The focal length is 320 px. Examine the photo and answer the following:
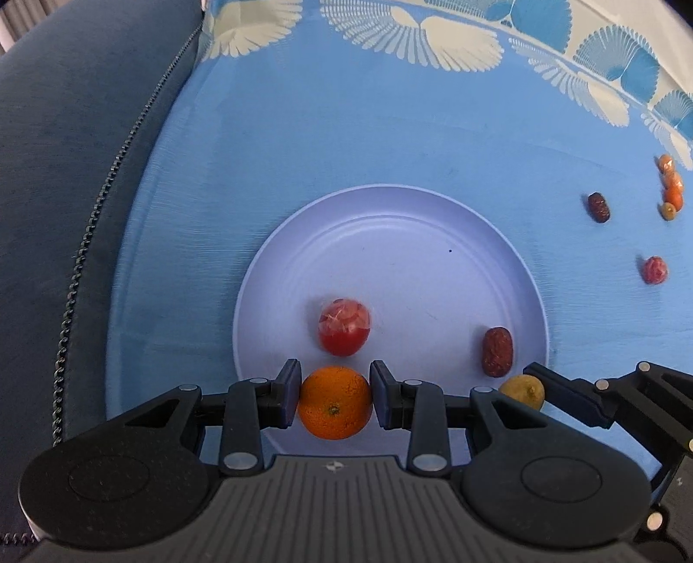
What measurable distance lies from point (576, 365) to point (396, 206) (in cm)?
19.4

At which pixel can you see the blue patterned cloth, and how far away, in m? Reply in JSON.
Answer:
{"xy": [346, 129], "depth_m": 0.270}

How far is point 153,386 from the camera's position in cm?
17.6

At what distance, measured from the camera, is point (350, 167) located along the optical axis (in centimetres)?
25.4

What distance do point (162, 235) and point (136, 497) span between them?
0.686 feet

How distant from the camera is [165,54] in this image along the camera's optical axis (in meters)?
0.24

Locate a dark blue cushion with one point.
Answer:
(65, 195)

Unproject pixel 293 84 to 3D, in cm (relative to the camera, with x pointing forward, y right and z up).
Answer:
(29.1, -4.7, 21.8)

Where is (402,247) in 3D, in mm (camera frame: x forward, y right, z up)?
(222, 45, 29)

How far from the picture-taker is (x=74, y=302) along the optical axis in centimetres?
15.7

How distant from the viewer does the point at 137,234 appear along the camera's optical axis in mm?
207

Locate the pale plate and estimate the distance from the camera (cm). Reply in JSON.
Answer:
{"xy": [390, 234], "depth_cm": 22.3}

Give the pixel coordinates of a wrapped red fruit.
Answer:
[655,270]

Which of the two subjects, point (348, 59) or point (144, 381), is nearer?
point (144, 381)

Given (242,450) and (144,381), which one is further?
(144,381)

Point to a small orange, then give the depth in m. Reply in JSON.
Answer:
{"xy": [334, 401], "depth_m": 0.130}

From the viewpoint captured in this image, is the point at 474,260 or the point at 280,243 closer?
the point at 280,243

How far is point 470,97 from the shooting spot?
300 millimetres

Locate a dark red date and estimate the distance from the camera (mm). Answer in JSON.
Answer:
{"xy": [497, 352], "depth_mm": 187}

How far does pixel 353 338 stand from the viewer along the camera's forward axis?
0.18m

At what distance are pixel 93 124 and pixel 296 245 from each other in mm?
186

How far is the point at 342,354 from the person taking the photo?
0.19m

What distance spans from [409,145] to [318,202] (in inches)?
4.88
